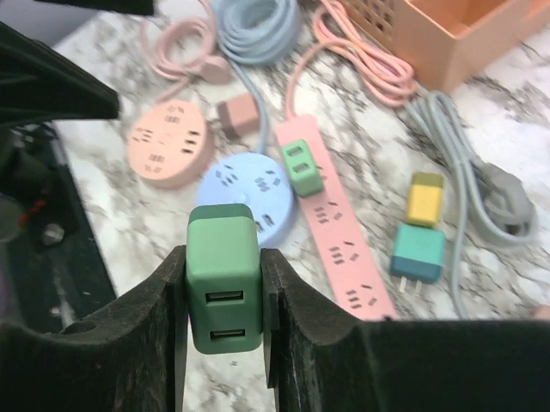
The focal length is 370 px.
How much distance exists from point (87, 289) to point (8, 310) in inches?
4.63

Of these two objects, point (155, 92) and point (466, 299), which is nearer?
point (466, 299)

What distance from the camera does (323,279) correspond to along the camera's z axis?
0.374 meters

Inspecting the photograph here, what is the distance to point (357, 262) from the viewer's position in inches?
13.55

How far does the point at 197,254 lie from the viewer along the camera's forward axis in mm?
126

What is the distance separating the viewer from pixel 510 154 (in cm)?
37.3

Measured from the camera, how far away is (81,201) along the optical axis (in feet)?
1.566

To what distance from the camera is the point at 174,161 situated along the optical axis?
0.427 m

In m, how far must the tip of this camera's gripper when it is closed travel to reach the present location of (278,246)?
0.249

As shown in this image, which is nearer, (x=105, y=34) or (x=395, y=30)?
(x=395, y=30)

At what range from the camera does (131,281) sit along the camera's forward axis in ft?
1.382

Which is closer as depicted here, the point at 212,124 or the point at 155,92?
the point at 212,124

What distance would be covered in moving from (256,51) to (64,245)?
345 mm

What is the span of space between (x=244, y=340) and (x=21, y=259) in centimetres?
46.8

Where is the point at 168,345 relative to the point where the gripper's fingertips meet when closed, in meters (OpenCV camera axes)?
(-0.011, 0.019, -0.047)

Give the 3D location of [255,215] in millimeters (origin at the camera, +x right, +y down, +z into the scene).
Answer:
(-21, 9, 381)

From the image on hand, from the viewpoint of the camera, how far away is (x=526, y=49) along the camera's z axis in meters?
0.404

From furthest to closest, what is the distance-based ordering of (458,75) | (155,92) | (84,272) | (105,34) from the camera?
(105,34), (155,92), (84,272), (458,75)

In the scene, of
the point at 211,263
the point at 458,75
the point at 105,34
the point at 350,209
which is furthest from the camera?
the point at 105,34

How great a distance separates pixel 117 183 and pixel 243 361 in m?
0.277

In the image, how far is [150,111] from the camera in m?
0.460

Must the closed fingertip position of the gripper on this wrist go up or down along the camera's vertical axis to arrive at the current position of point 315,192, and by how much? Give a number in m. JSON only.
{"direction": "up", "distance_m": 0.032}

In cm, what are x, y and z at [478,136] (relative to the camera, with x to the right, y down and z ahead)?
(20.1, -7.0, 38.6)

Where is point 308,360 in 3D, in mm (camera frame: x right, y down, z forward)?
(6, 27, 66)

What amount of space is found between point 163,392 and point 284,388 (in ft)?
0.104

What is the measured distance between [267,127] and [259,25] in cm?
16.8

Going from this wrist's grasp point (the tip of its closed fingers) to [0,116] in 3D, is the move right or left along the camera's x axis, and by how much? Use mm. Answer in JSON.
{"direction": "left", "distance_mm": 109}
